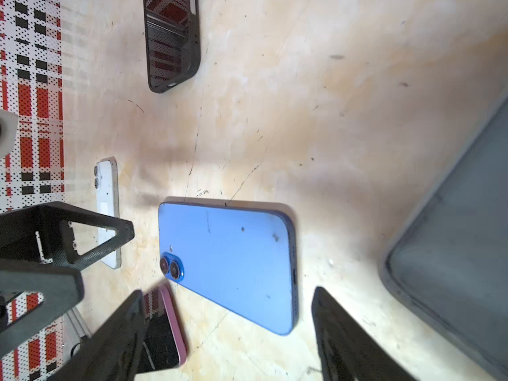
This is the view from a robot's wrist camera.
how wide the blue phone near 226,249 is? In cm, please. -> 7.2 centimetres
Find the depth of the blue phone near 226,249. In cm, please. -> 16.6 centimetres
